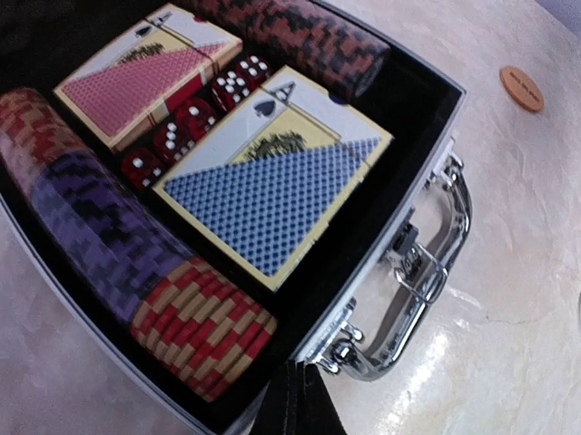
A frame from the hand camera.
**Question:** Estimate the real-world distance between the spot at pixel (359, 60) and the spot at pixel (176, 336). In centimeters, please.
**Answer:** 13.8

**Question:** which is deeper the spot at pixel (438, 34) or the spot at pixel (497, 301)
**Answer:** spot at pixel (438, 34)

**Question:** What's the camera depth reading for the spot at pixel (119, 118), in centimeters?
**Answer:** 13.2

